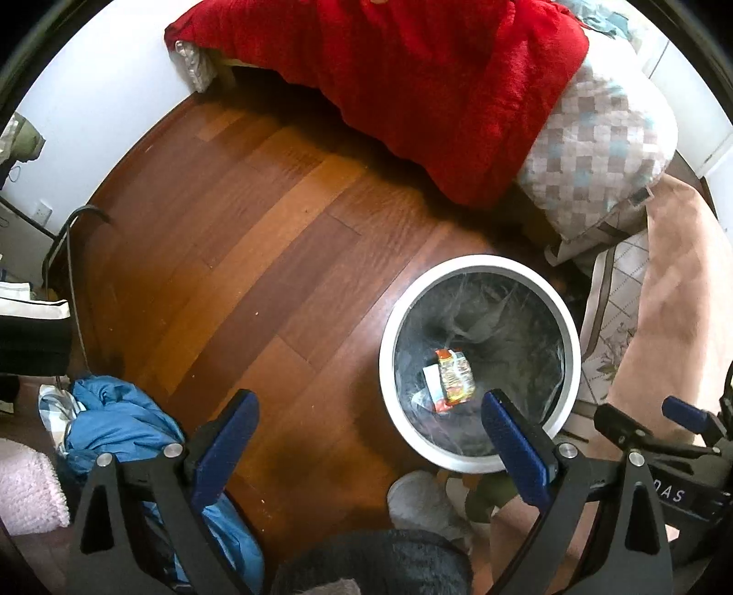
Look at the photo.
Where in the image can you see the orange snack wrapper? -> (454, 375)
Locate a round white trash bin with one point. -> (388, 352)
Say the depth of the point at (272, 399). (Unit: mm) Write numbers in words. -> Five hundred thirty-three millimetres.
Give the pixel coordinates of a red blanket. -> (412, 82)
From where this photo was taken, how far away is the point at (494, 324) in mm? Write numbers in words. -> Four hundred fifteen millimetres.
